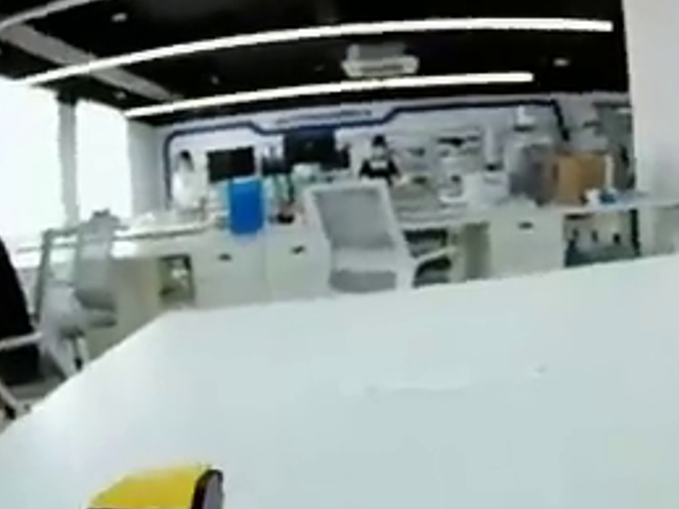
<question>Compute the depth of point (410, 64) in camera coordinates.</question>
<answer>438.8 centimeters or so.</answer>
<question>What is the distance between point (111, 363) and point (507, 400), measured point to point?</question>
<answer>Around 61.6 centimeters.</answer>
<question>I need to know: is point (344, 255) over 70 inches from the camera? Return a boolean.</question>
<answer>true</answer>
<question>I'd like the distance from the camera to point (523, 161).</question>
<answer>About 328.1 centimeters.</answer>
